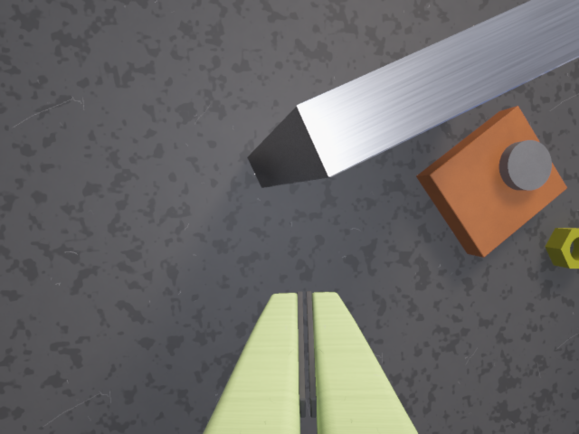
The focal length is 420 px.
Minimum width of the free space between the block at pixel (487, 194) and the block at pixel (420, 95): 3.1 centimeters
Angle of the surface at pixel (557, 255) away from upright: 1 degree
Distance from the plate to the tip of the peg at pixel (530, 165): 1.0 centimeters
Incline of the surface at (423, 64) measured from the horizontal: 0 degrees
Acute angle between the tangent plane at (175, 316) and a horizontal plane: 0 degrees
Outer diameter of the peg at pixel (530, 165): 3.7 centimeters
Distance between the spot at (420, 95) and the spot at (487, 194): 21.1 centimeters
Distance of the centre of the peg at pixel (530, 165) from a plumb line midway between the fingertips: 21.8 centimeters
